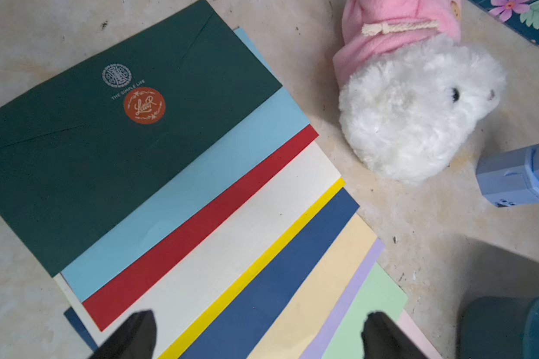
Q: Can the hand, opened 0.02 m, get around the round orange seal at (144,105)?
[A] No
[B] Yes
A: [A] No
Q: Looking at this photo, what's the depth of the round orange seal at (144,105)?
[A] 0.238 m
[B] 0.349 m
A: [A] 0.238 m
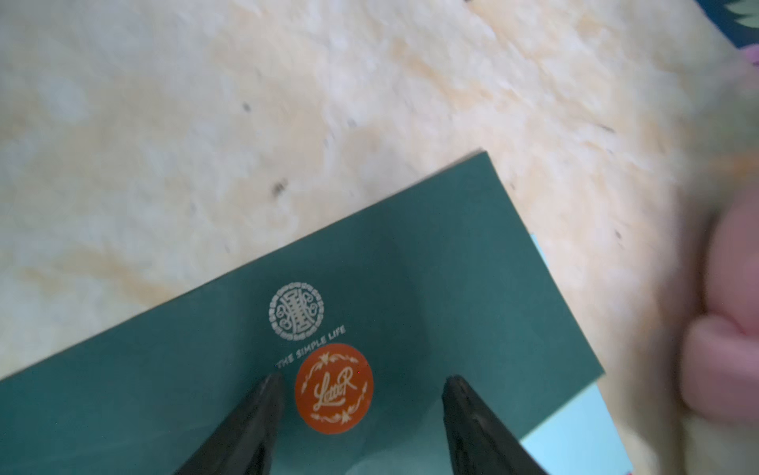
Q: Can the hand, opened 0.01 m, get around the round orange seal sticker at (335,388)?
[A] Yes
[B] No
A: [B] No
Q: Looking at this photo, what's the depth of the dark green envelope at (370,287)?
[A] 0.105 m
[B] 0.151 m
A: [A] 0.105 m
